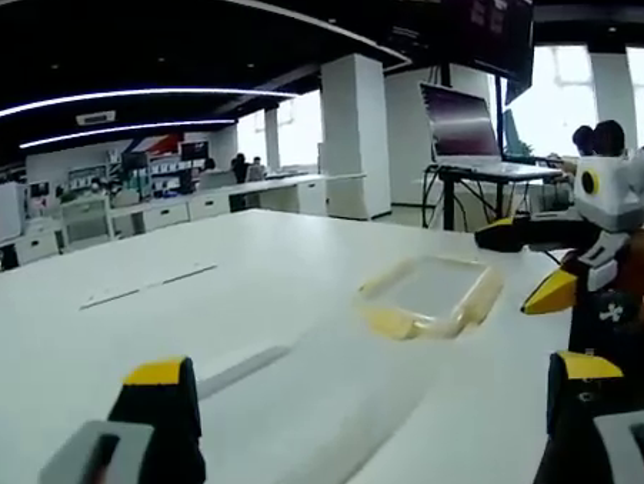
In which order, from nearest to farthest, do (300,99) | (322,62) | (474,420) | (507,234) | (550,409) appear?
1. (550,409)
2. (474,420)
3. (507,234)
4. (322,62)
5. (300,99)

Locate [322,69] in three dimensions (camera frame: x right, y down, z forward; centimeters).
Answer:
(-8.5, -274.4, 427.0)

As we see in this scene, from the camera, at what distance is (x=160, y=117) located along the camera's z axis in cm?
549.6

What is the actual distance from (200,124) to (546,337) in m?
7.296

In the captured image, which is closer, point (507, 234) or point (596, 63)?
point (507, 234)

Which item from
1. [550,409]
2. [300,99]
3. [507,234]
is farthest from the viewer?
[300,99]

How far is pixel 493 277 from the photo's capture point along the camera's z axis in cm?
36.4

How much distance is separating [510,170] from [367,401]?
2.108ft

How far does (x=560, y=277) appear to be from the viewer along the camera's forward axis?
0.172 m

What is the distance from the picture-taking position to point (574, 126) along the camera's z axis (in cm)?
285.4

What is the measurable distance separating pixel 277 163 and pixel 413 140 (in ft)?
9.088

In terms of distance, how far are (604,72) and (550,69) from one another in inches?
35.02

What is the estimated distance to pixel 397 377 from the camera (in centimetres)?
23.2

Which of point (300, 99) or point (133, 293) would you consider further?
point (300, 99)

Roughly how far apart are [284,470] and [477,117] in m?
1.009

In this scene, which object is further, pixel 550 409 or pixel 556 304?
pixel 556 304

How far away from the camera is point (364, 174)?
4015 millimetres

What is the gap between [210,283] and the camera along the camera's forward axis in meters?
0.484

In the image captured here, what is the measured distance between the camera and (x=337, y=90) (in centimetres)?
416.0

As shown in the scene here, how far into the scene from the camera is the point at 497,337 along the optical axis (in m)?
0.254

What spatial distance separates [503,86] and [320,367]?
177.6cm

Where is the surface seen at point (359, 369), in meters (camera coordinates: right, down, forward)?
(0.030, 0.114, 0.251)

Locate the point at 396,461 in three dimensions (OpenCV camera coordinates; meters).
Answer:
(0.040, 0.141, 0.150)
